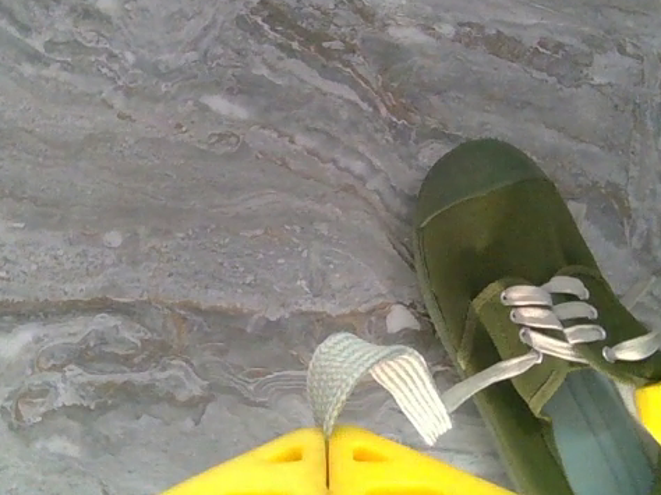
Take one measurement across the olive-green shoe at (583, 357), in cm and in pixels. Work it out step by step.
True size ≈ 9.3 cm
Edge pixels: (482, 410), (643, 327)
Size in pixels = √((643 - 482)² + (410 - 327)²) = 181 px
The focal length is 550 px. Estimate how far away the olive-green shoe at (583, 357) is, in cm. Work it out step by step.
Depth = focal length · true size / size in pixels = 550 · 9.3 / 181 = 28.3 cm
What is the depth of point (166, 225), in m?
0.33
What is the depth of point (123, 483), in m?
0.28
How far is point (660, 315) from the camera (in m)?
0.38
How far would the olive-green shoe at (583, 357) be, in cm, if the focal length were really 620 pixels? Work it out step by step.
Depth = focal length · true size / size in pixels = 620 · 9.3 / 181 = 31.9 cm
